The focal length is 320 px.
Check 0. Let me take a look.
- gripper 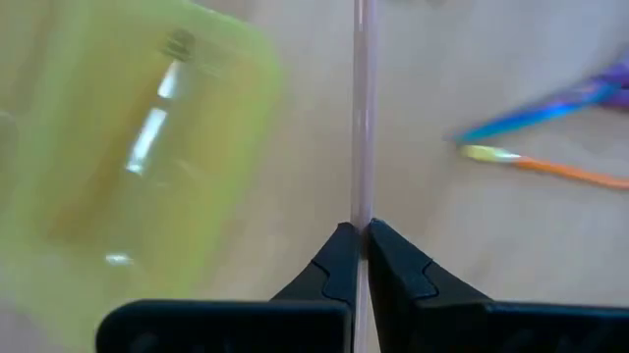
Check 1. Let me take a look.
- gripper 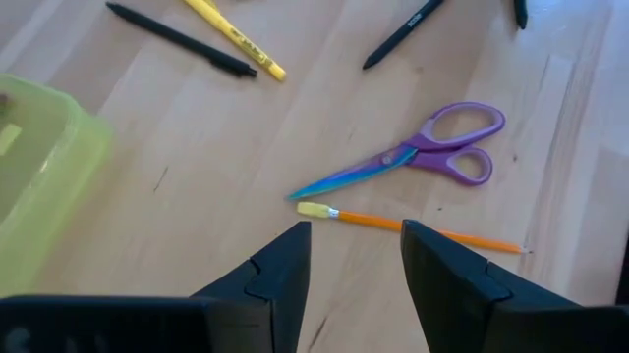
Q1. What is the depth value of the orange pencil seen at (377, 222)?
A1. The depth of the orange pencil seen at (377, 222) is 261 mm.

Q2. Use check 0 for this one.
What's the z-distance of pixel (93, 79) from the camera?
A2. The distance between the camera and pixel (93, 79) comes out to 222 mm.

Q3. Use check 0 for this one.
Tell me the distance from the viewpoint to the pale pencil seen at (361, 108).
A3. The pale pencil seen at (361, 108) has a depth from the camera of 234 mm.

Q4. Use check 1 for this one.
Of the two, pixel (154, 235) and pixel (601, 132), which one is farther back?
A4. Comparing pixel (154, 235) with pixel (601, 132), the object at greater depth is pixel (601, 132).

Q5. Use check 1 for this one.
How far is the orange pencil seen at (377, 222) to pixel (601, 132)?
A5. In the real scene, the orange pencil seen at (377, 222) and pixel (601, 132) are separated by 253 mm, point to point.

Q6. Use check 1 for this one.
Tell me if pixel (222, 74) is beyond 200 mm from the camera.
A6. Yes.

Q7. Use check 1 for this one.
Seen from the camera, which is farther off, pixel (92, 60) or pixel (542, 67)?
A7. Between pixel (92, 60) and pixel (542, 67), the one lying at greater depth is pixel (542, 67).

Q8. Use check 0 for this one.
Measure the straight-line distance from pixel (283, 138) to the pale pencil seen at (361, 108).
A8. Measured in 3D, the distance from pixel (283, 138) to the pale pencil seen at (361, 108) is 61 mm.

